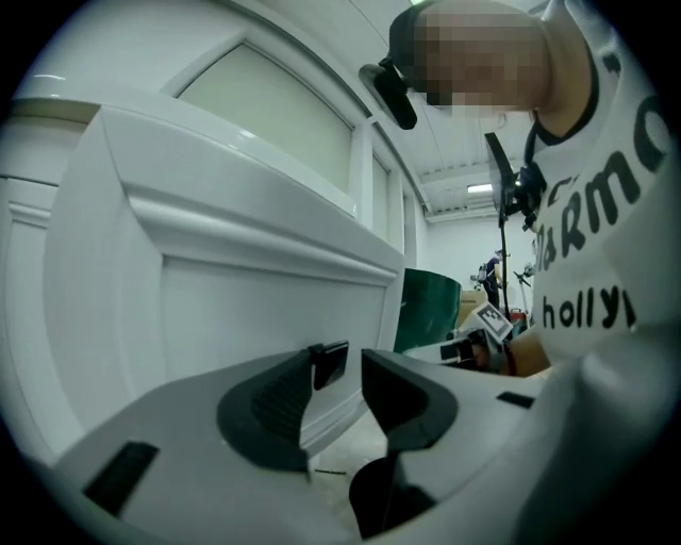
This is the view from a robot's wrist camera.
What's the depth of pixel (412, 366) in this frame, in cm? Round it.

8cm.

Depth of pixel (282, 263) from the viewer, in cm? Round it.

10cm.

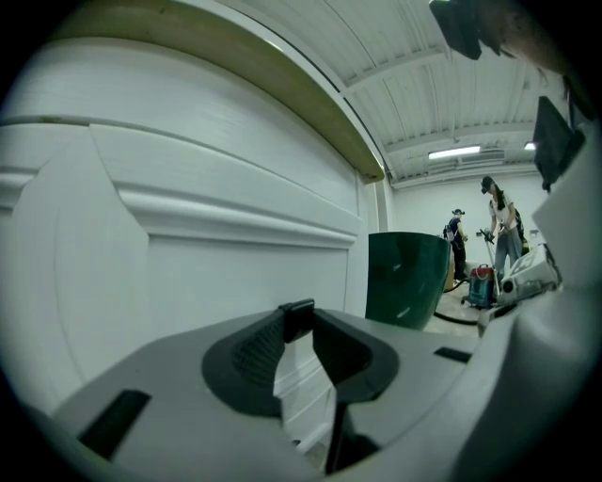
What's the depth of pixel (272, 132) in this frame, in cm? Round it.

11cm.

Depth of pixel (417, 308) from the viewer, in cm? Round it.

60cm.

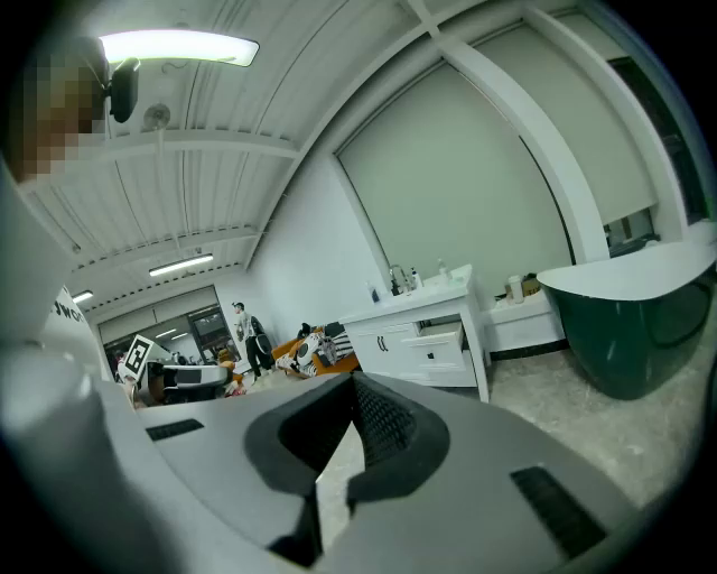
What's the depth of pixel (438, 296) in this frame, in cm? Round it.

82cm.

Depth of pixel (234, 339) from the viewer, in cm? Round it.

368cm.

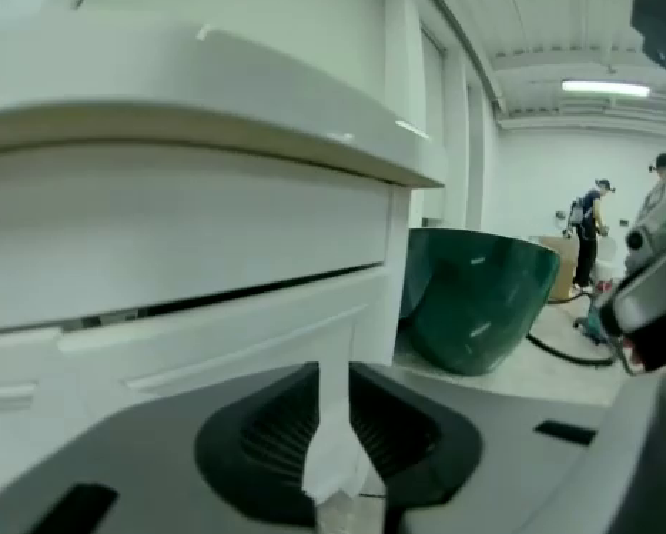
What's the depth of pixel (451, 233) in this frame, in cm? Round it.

59cm.

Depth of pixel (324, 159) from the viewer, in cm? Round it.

16cm.

